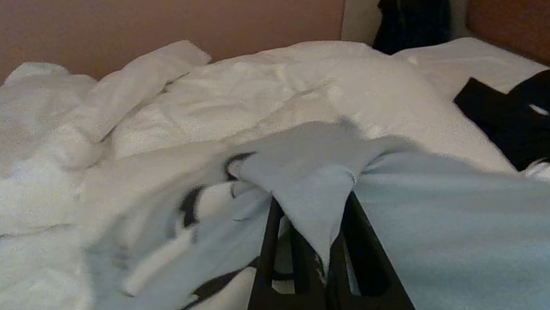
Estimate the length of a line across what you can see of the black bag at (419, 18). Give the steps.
Actual size: about 30.4 cm
Edge pixels: (382, 18), (450, 18)
Size in the image = 450 - 382 = 68 px
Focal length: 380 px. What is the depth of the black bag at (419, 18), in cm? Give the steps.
Distance from the camera = focal length * actual size / size in the image = 380 * 30.4 / 68 = 169.9 cm
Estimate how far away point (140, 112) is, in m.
1.189
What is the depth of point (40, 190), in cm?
88.7
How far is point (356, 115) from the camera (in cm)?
99.1
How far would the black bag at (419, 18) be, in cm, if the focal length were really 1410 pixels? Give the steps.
Distance from the camera = focal length * actual size / size in the image = 1410 * 30.4 / 68 = 630.4 cm
